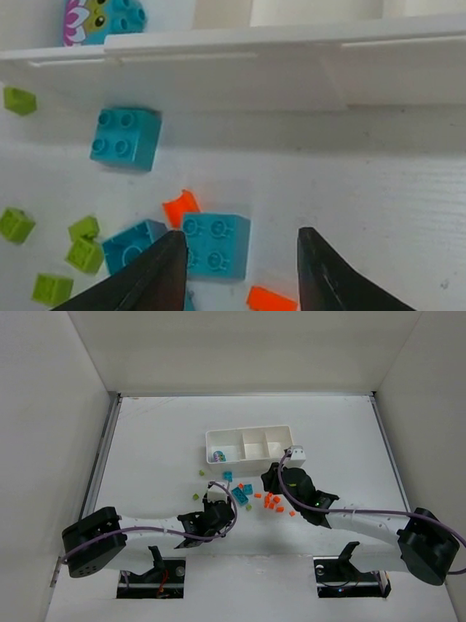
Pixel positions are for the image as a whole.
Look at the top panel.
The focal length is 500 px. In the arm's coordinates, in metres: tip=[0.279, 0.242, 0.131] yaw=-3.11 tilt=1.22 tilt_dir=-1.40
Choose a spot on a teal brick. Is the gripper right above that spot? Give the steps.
Teal brick: at (219, 244)
Going straight down, the gripper lands at: (329, 278)
Error right in the picture: about -0.050 m
Error up in the picture: about 0.018 m
Picture right, in the arm's axes = (cos(yaw), sin(yaw)) = (cos(-3.11), sin(-3.11)) = (-1.000, -0.032)
Picture up, in the arm's axes = (-sin(yaw), cos(yaw)) = (0.032, -1.000)
Move = error right * picture right + error up * picture up = -0.050 * (-1.000, -0.032) + 0.018 * (0.032, -1.000) = (0.051, -0.016) m
Target = tip + move = (0.279, 0.242) + (0.051, -0.016) = (0.330, 0.226) m
Length of the move = sqrt(0.051^2 + (-0.016)^2) = 0.053 m
Lined up (within 0.02 m)? 0.053 >= 0.02, so no
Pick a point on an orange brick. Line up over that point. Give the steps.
Orange brick: at (272, 305)
Going straight down, the gripper lands at: (329, 278)
Error right in the picture: about -0.028 m
Error up in the picture: about -0.012 m
Picture right, in the arm's axes = (cos(yaw), sin(yaw)) = (cos(-3.11), sin(-3.11)) = (-1.000, -0.032)
Picture up, in the arm's axes = (-sin(yaw), cos(yaw)) = (0.032, -1.000)
Move = error right * picture right + error up * picture up = -0.028 * (-1.000, -0.032) + (-0.012) * (0.032, -1.000) = (0.028, 0.013) m
Target = tip + move = (0.279, 0.242) + (0.028, 0.013) = (0.307, 0.255) m
Length of the move = sqrt(0.028^2 + 0.013^2) = 0.031 m
Lined up to begin with (within 0.02 m)? 0.031 >= 0.02, so no
